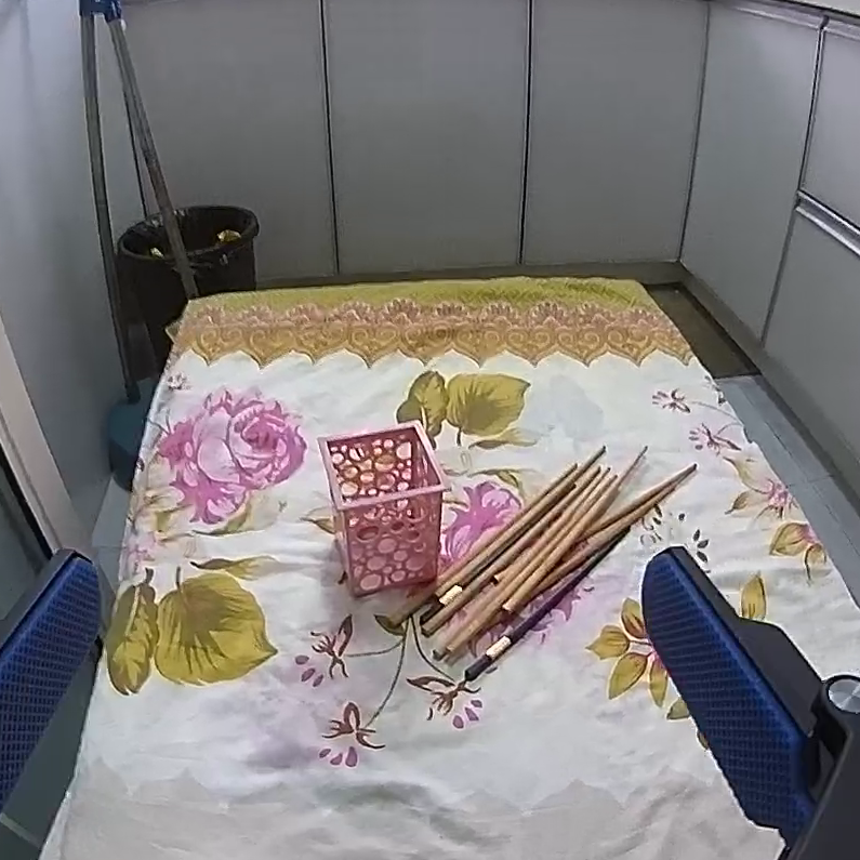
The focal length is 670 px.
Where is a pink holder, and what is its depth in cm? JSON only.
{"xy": [385, 510], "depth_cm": 43.1}
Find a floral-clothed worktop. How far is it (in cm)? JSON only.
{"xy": [398, 834], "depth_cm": 31.7}
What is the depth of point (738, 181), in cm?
114.6
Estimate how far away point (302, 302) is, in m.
0.828
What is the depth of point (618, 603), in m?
0.455
